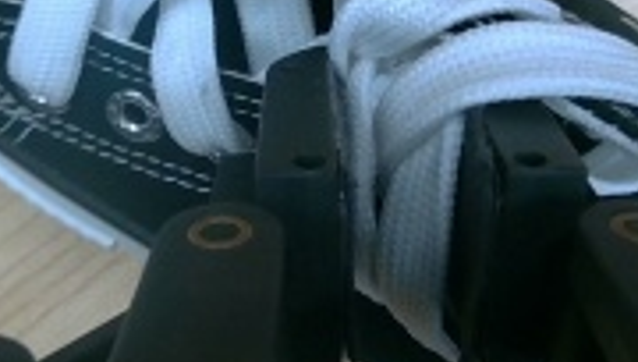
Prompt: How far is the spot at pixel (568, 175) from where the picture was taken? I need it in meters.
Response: 0.082 meters

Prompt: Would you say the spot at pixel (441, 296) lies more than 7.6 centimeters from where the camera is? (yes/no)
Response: yes

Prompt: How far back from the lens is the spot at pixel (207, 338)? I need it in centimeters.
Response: 6.4 centimeters

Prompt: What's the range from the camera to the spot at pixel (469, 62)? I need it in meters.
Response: 0.098 meters

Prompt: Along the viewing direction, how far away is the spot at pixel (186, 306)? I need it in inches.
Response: 2.7 inches

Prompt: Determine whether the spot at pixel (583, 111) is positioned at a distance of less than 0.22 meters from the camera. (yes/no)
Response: yes

